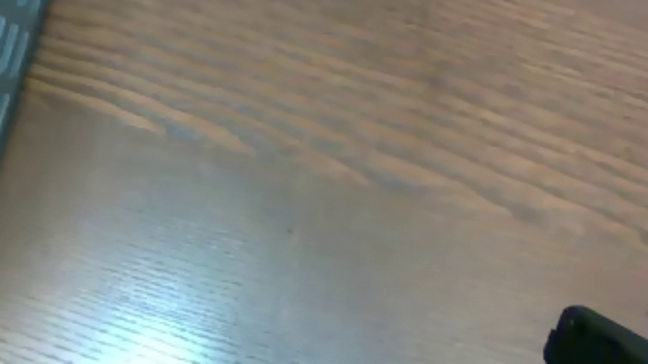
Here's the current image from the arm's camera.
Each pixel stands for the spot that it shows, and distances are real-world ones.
The Euclidean distance from point <164, 283> to point <143, 21> measures 0.17 metres.
Seen from the camera, point <119, 16> lies at a depth of 0.37 metres.
From point <71, 353> to point <208, 199> it is 0.13 metres.
Going straight from point <450, 199> to point <39, 283> covers 0.26 metres.
Looking through the camera, point <39, 283> is about 0.38 metres away.
In camera coordinates, point <450, 199> has a depth of 0.40 metres.
